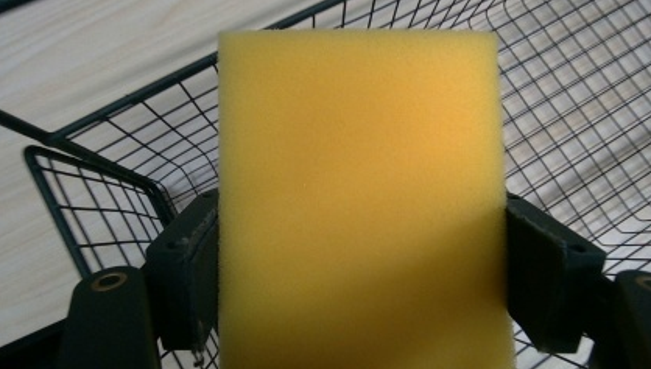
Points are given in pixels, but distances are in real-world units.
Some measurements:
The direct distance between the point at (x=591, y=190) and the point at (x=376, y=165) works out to 17.4 centimeters.
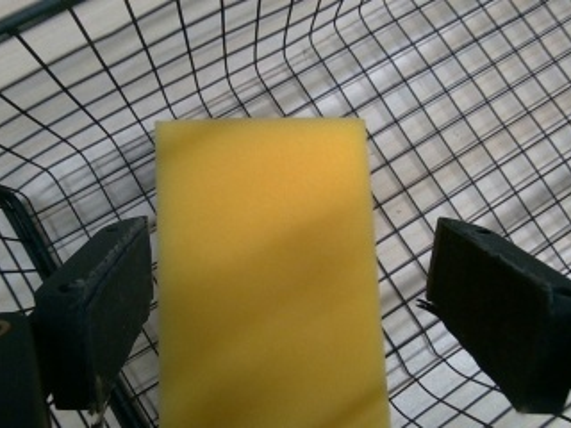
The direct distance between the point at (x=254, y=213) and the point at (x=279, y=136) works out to 2.6 centimeters.
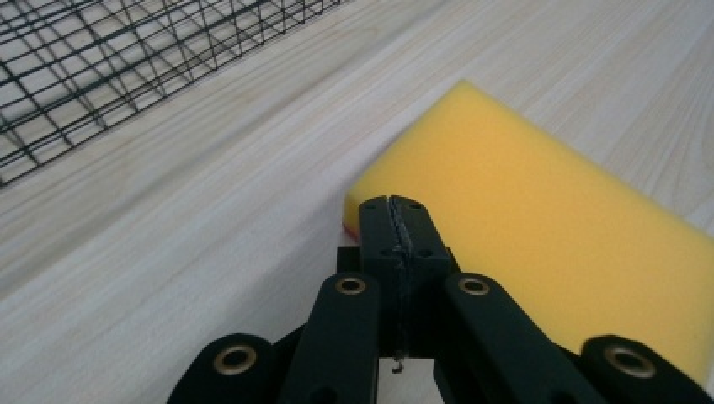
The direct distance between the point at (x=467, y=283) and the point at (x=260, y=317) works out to 7.6 centimeters.
